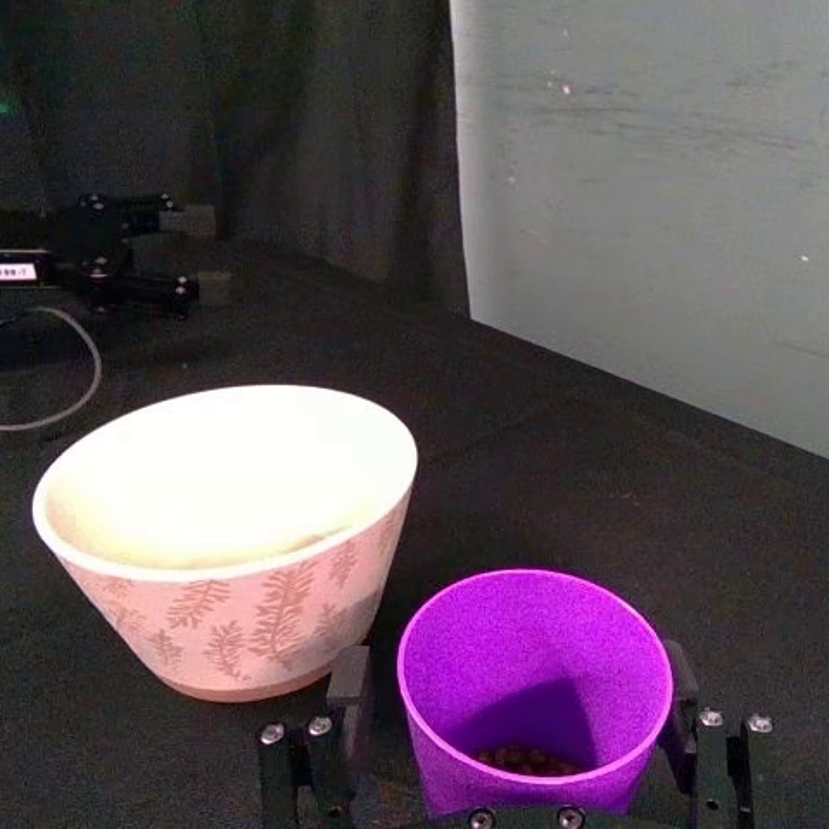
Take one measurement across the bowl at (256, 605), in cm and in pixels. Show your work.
Real size ≈ 12.9 cm
Edges: (116, 630), (381, 405)
Apparent size = √((381 - 116)² + (630 - 405)²) = 348 px
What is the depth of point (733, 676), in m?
0.260
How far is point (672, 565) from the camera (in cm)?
31.7
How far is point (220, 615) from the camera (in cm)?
20.2
